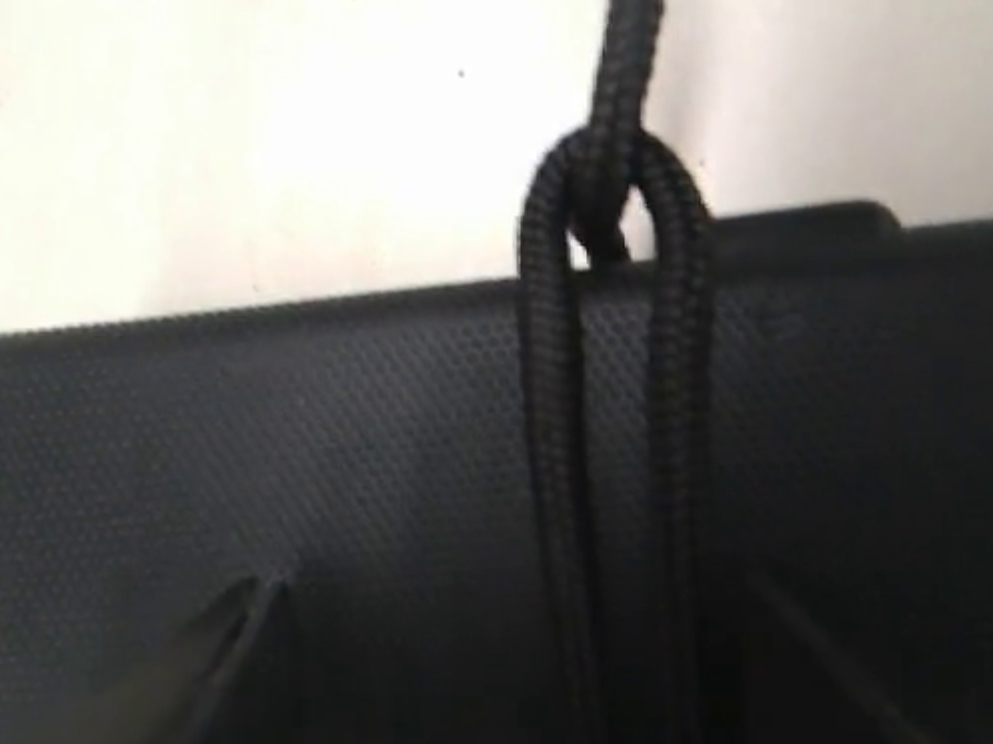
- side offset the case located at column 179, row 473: Left: 4.6 cm
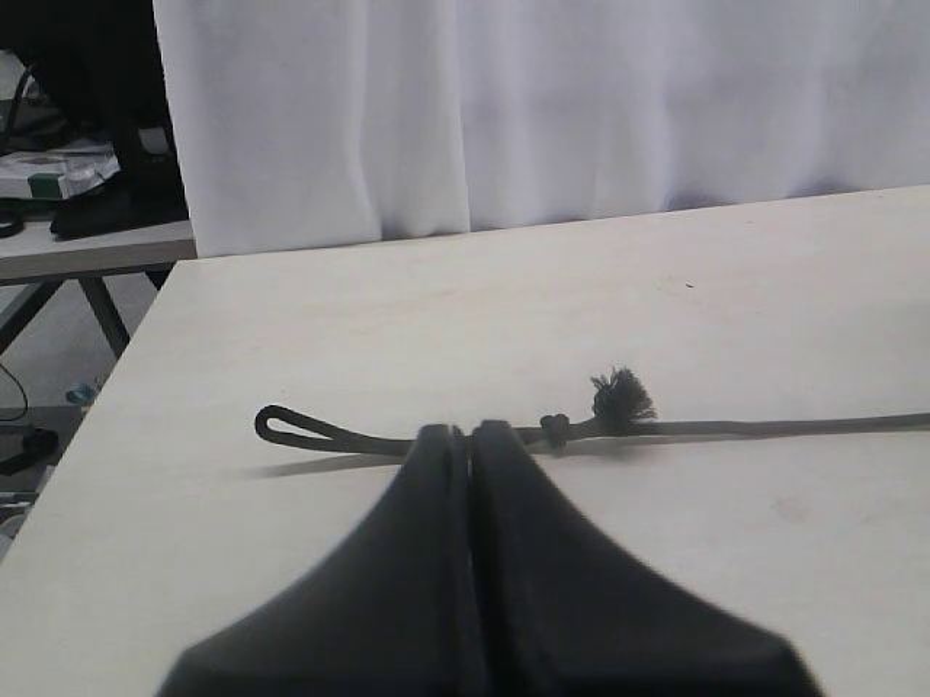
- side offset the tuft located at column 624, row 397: Right: 9.7 cm
